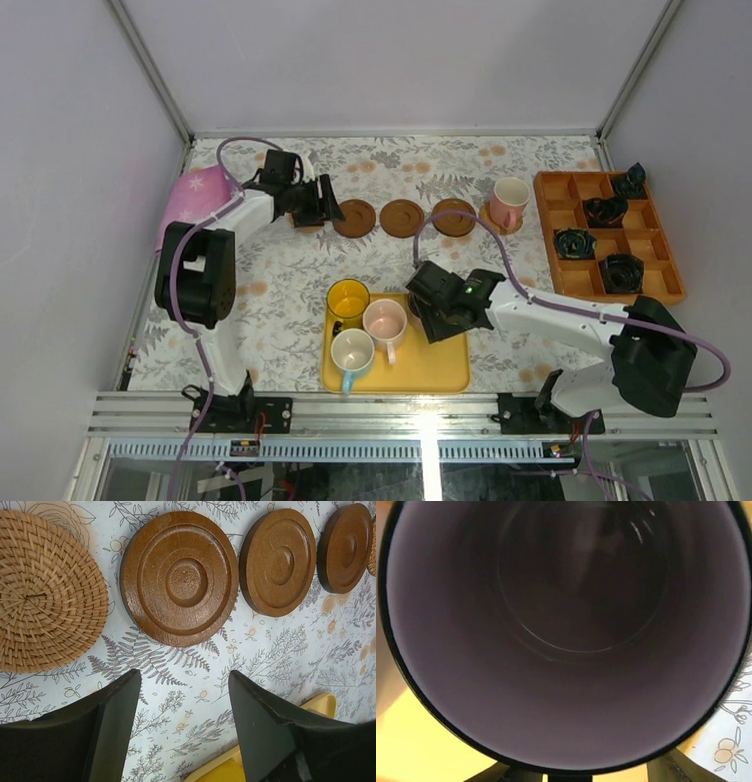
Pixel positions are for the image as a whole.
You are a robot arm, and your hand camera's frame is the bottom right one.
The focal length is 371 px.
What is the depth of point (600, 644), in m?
0.15
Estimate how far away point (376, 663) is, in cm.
10.1
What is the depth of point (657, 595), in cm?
14.8
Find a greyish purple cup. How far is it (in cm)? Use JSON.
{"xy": [565, 608], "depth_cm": 15.2}
